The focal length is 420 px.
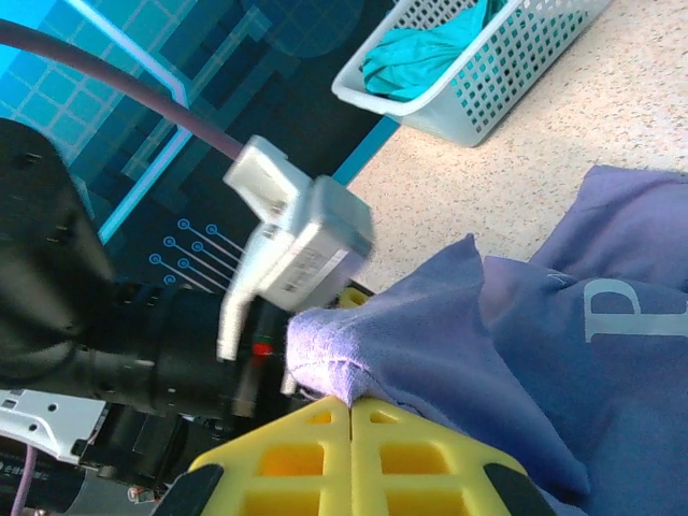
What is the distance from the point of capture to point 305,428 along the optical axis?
0.07m

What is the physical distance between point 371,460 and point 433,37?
0.50 m

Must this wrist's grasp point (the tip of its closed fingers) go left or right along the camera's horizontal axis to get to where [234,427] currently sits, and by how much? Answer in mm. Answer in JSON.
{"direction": "left", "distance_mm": 46}

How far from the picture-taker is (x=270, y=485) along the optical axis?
5.9 cm

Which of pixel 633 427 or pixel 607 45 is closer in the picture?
pixel 633 427

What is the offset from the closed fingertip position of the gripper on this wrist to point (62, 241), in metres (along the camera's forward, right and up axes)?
(0.034, -0.088, 0.041)

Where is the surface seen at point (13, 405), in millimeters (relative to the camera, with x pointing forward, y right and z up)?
(342, -273, -118)

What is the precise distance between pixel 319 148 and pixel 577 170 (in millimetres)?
415

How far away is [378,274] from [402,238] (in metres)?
0.05

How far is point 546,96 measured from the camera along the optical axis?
0.43 meters

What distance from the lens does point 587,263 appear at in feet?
0.89

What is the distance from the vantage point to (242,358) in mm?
169

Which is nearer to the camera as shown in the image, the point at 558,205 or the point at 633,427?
the point at 633,427

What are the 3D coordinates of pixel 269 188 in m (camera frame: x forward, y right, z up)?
(0.161, -0.029, 0.028)

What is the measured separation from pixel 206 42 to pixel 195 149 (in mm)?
145

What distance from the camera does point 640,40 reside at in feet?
1.25

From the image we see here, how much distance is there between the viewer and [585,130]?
368 mm

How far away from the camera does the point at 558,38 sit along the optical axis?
41.9 centimetres

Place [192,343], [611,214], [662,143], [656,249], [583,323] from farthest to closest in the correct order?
1. [662,143]
2. [611,214]
3. [656,249]
4. [583,323]
5. [192,343]

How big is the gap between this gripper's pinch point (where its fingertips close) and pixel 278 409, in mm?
95

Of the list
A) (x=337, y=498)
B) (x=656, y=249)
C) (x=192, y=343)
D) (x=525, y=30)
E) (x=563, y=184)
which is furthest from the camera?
(x=525, y=30)

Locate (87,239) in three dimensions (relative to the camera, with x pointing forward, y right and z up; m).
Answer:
(0.140, -0.087, 0.008)

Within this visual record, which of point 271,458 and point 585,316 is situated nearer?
point 271,458

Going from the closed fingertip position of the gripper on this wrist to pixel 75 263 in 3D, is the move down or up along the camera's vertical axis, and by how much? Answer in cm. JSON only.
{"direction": "up", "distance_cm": 3.4}

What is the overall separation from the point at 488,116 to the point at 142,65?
1.456ft

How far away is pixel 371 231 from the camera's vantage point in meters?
0.15

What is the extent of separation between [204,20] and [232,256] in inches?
13.53
